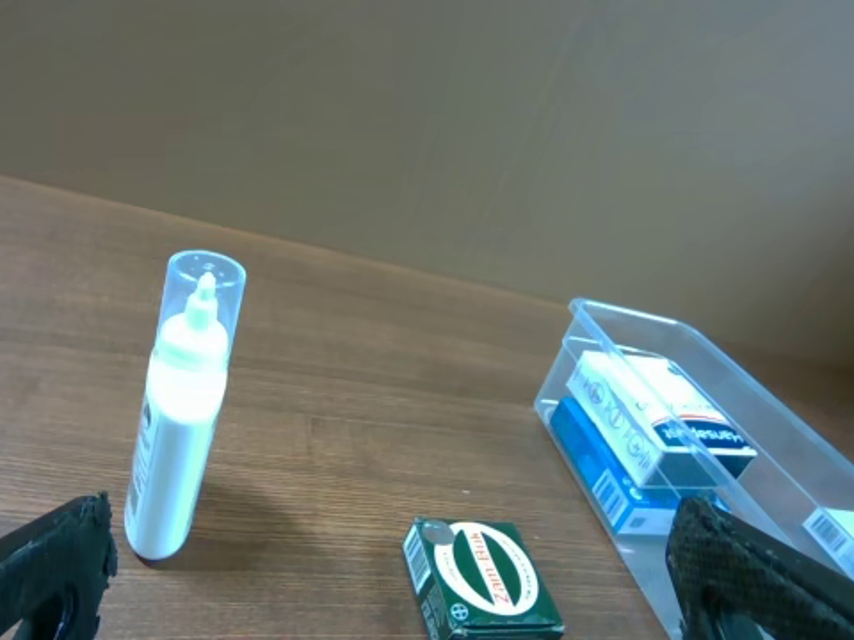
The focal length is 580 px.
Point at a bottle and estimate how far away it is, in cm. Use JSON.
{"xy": [185, 388], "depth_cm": 21.9}
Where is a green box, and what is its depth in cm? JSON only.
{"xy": [483, 594], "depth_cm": 27.3}
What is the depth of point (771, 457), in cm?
40.0
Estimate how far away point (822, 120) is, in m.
0.633
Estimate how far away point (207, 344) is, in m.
0.218
